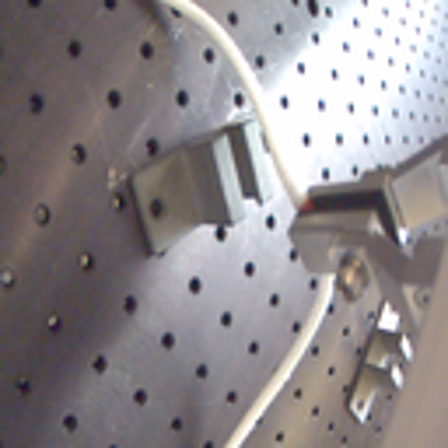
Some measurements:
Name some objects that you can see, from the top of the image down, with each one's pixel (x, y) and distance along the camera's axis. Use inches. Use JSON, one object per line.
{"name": "silver metal bracket", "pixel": [211, 180], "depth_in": 6.3}
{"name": "silver metal bracket", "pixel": [383, 362], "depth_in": 11.2}

